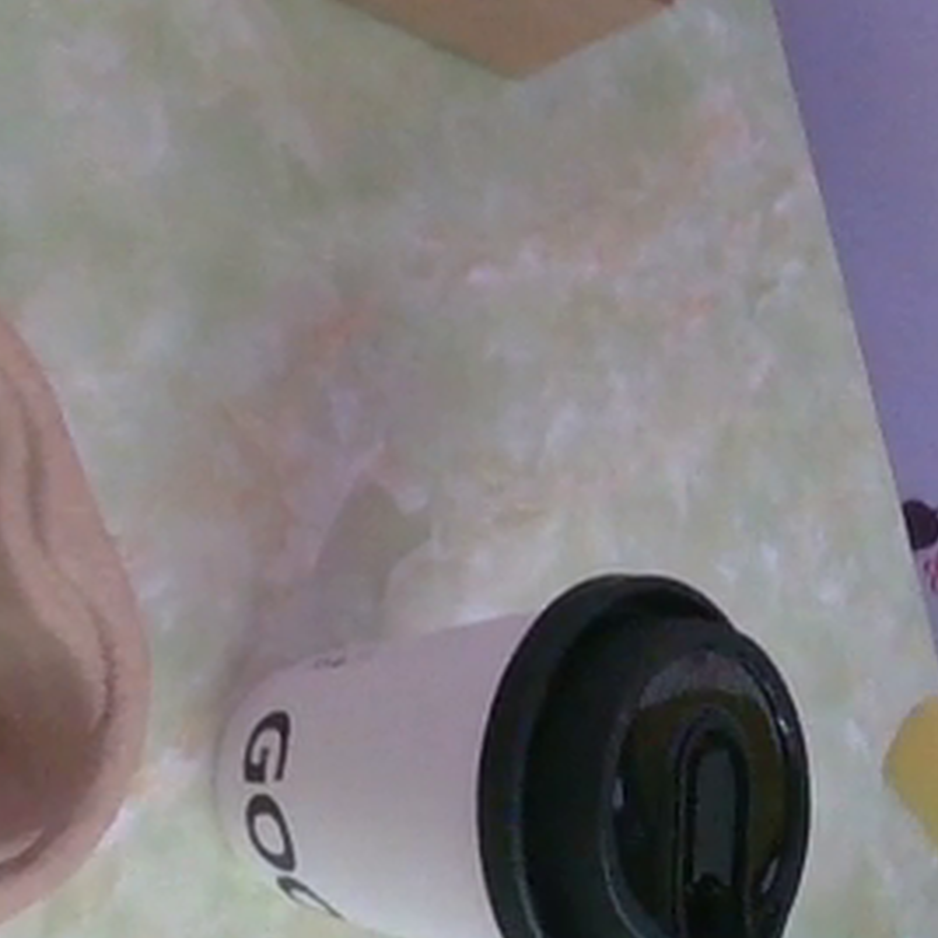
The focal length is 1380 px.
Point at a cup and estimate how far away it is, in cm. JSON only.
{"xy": [558, 796], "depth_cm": 25.1}
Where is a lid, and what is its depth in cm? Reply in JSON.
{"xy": [642, 782], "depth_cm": 25.4}
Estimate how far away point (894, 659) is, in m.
0.56
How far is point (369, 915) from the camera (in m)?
0.30
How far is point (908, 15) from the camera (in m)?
0.54
